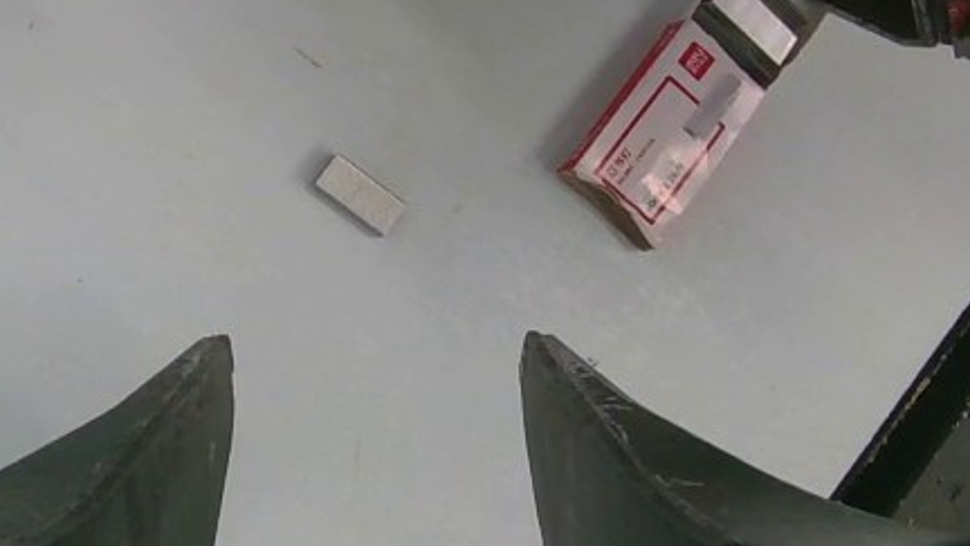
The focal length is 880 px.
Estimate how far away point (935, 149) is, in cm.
33.1
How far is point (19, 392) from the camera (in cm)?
25.0
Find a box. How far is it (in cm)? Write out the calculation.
Location: (692, 95)
Edges: (642, 61), (737, 133)
Apparent size = sqrt((737 - 642)^2 + (133 - 61)^2) = 119 px
Actual size: about 4.1 cm
Distance = focal length * actual size / apparent size = 880 * 4.1 / 119 = 30.3 cm
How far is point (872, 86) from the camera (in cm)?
32.6
